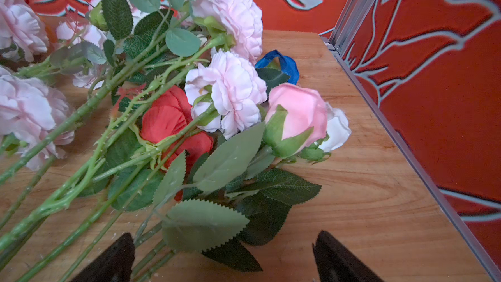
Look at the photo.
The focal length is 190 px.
- If the red rose @ 167,117 drifted to the left in the image and the green stem @ 38,174 didn't move, would the two get closer horizontally?
- Yes
- Sweeping the gripper from the image's right edge toward its left edge, which object does it meet first, the red rose @ 167,117 or the green stem @ 38,174?
- The red rose
- Which side border of the image, right or left, has more space between it and the pink bloom @ 8,21?
- Right
